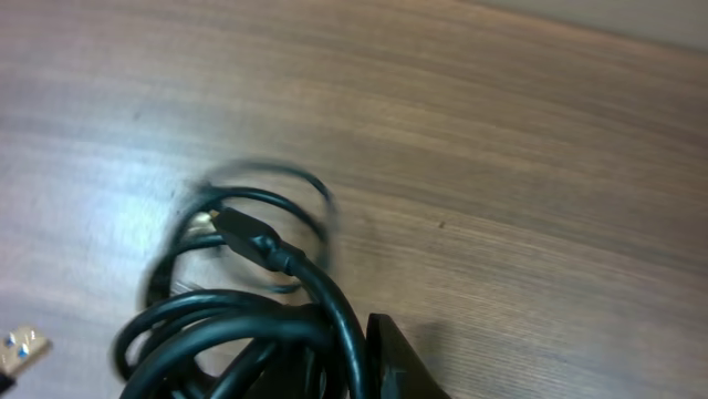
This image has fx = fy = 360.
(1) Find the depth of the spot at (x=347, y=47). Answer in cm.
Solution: About 35.7 cm.
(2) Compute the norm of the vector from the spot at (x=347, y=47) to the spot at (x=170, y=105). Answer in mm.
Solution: 179 mm or so.
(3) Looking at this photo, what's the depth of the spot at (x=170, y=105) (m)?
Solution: The spot at (x=170, y=105) sits about 0.332 m away.
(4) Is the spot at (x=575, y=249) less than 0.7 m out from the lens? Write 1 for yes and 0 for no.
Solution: 1
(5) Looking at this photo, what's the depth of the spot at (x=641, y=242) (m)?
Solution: It's about 0.313 m away.
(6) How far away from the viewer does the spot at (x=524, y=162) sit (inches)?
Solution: 13.0 in.
